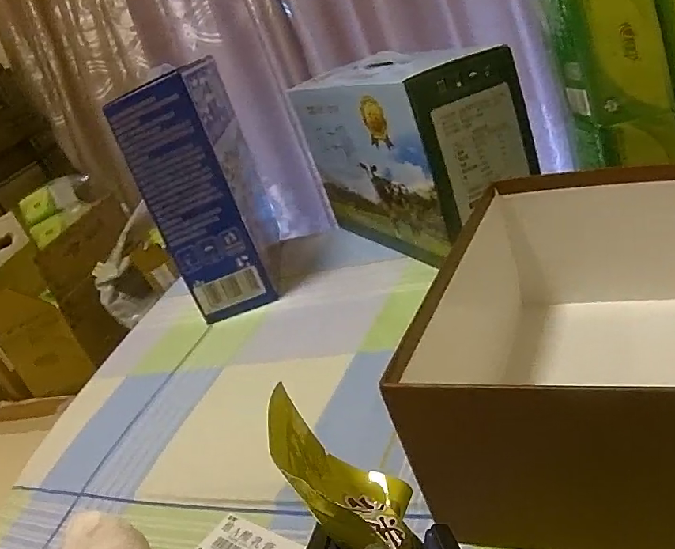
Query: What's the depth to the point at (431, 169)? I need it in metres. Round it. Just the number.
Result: 0.52
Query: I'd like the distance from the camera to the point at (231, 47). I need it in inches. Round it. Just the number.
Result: 62
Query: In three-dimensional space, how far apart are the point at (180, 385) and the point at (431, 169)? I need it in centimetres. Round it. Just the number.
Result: 32
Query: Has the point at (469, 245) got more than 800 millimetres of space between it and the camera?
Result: No
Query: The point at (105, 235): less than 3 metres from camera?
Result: Yes
